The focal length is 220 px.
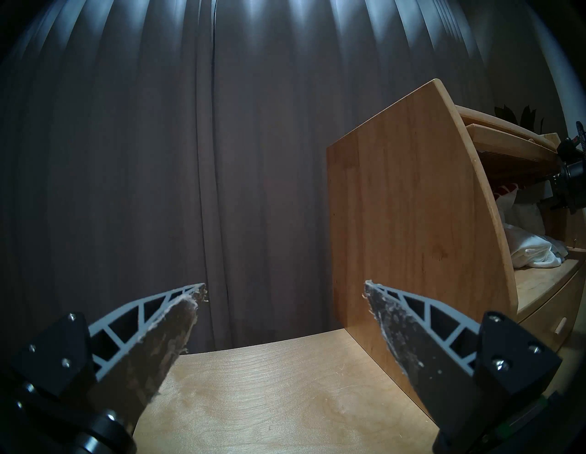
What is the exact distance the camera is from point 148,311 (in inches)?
2.91

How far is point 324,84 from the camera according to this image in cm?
102.1

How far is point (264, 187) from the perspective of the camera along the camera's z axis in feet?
3.21

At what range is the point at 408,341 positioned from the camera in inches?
2.87

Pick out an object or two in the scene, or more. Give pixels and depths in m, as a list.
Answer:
- cabinet (411, 206): 0.255 m

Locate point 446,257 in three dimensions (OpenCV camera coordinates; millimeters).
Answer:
(159, 31, 209)

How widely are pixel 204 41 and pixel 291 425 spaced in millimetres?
1280

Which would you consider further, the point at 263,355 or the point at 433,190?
the point at 263,355

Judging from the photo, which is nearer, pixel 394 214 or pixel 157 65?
pixel 394 214

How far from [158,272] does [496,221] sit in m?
1.03

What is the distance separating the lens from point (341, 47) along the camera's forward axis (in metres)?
1.04

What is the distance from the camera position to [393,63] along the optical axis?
42.72 inches

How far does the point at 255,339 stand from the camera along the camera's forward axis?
990mm

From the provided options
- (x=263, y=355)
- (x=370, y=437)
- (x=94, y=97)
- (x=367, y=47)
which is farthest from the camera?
(x=367, y=47)

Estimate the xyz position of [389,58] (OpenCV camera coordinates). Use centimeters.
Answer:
(55.1, -92.5, 108.4)

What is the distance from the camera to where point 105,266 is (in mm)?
821

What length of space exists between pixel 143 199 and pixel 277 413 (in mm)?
890

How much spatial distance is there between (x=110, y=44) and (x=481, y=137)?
4.576 ft
